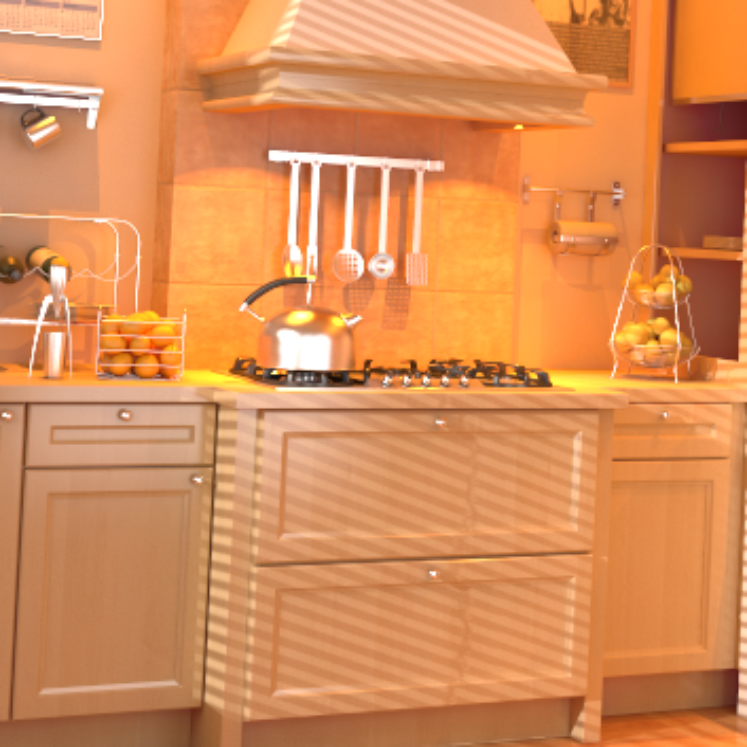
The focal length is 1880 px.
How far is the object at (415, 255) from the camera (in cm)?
508.3
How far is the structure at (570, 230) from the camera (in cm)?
545.9
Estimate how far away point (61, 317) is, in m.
4.357
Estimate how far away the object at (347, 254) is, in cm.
499.7
